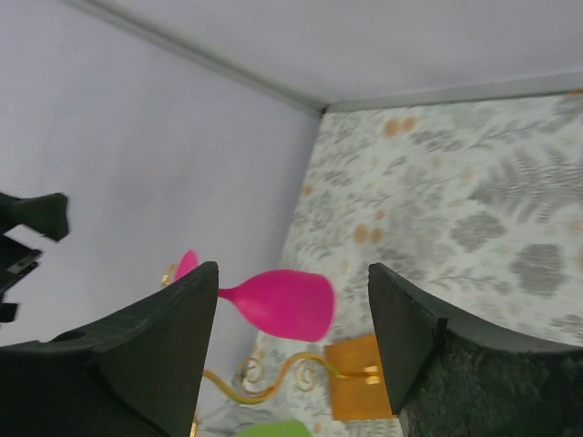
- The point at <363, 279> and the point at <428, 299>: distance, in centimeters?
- I'd say 54.8 centimeters.
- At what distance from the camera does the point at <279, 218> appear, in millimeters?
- Approximately 917 millimeters.
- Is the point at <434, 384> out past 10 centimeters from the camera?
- No.
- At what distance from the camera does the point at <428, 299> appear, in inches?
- Somewhere near 3.9 inches.
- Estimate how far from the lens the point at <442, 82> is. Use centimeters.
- 56.4 centimeters or so.
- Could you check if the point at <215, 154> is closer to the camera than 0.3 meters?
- No.
